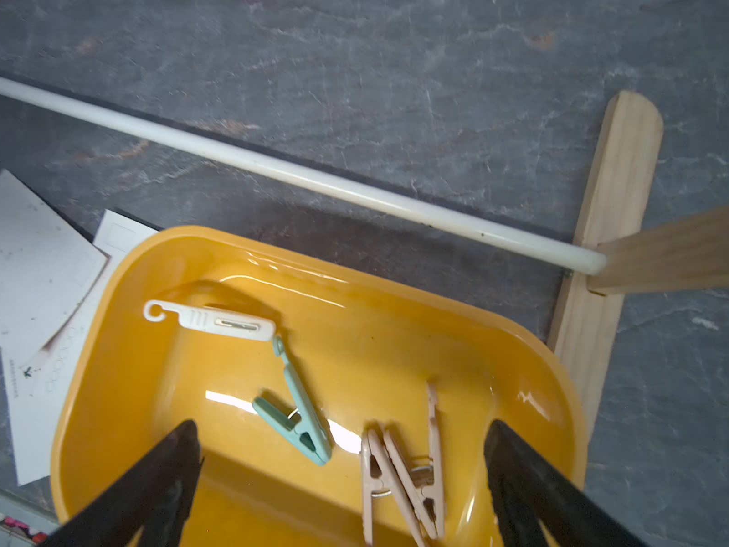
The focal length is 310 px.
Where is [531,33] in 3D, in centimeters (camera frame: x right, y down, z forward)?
(12.1, -16.4, 23.2)

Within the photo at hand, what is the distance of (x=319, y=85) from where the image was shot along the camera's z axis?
23.5cm

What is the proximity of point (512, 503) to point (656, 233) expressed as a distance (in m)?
0.140

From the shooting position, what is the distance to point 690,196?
216 millimetres

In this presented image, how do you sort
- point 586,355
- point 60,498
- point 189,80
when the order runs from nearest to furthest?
1. point 60,498
2. point 586,355
3. point 189,80

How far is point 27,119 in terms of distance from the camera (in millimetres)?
244

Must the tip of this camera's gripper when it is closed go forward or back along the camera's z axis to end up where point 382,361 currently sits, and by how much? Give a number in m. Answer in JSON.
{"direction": "forward", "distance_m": 0.111}

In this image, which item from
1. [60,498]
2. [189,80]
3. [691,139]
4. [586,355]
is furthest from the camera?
[189,80]

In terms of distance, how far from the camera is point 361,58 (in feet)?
0.774

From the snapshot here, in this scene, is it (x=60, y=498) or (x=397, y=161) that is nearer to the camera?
(x=60, y=498)

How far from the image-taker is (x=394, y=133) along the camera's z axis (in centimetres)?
22.8

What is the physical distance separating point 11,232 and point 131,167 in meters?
0.115

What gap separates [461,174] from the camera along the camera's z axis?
0.223 meters

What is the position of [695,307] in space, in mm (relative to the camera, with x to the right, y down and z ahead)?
(203, 20, 208)

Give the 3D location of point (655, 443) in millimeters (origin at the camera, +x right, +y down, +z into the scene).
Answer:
(172, 94, 200)

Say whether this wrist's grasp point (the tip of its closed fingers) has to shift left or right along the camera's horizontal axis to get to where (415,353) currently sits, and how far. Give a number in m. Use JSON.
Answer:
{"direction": "right", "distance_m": 0.040}

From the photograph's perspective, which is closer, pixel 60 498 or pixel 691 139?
pixel 60 498

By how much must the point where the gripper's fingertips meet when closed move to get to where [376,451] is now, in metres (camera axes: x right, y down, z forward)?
(0.014, 0.055, 0.100)

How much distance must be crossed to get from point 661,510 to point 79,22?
55.3 centimetres

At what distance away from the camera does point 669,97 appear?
0.223m

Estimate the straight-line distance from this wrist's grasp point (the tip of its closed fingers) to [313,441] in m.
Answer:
0.110

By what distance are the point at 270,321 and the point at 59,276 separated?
0.182 metres

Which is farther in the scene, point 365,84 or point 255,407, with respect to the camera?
point 365,84

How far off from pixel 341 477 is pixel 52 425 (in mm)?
217

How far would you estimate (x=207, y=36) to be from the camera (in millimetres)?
245

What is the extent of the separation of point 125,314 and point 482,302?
220mm

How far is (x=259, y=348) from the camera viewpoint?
210 mm
